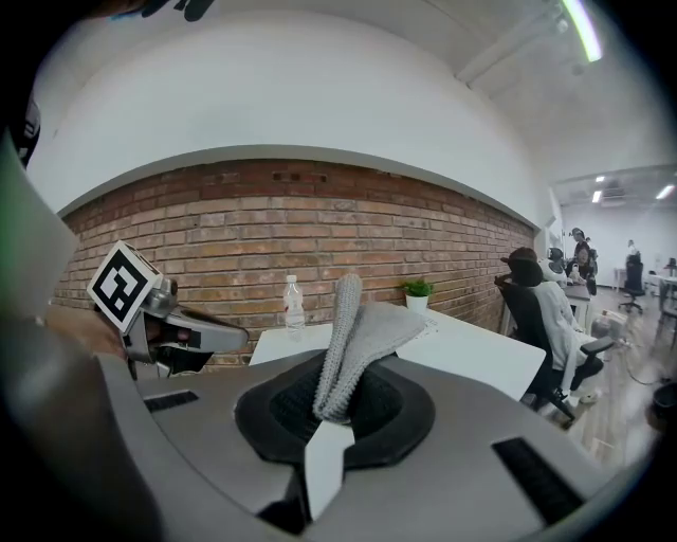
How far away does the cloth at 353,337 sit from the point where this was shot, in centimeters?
9.5 cm
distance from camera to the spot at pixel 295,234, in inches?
24.4 in
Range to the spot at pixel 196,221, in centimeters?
50.4 cm
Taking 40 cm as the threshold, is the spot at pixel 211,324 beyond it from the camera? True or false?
false
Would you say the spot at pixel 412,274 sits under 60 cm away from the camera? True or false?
false
